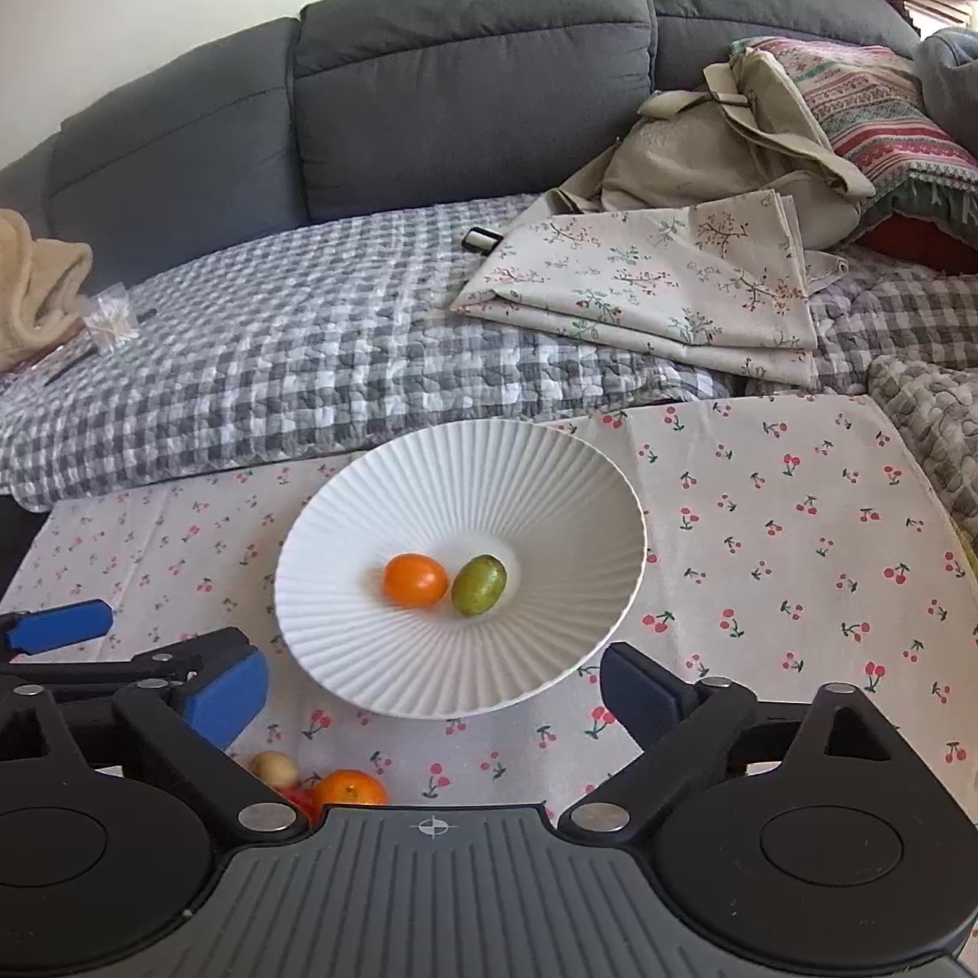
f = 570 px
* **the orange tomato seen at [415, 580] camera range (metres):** 0.329
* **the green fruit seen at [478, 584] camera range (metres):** 0.323
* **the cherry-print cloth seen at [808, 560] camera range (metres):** 0.289
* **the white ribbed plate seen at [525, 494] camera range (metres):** 0.362
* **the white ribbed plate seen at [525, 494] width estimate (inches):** 8.3
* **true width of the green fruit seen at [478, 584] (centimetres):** 2.8
